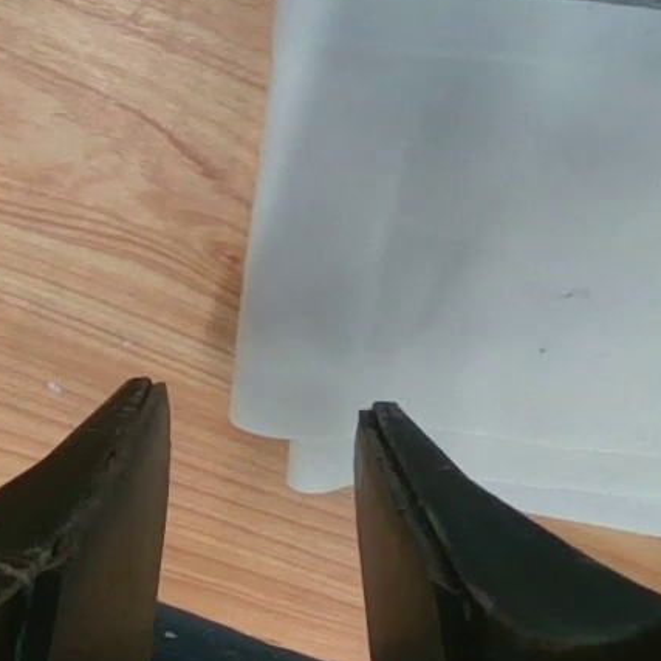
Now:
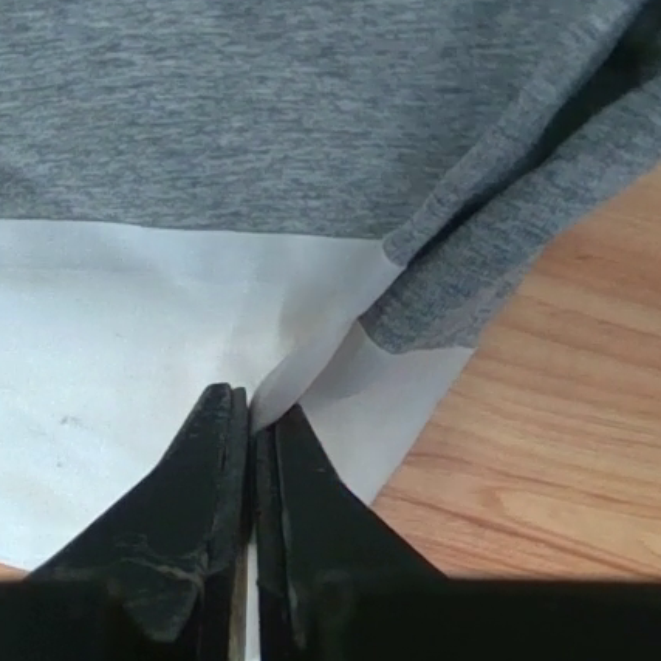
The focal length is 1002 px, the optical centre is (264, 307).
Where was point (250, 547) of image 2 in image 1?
on the gripper
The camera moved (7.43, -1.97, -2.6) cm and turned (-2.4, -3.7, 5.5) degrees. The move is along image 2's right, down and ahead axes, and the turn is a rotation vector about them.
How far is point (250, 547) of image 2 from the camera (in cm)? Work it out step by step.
Match in image 1: it moves with the camera, so can't triangulate
Depth by eye ≈ 9.6 cm
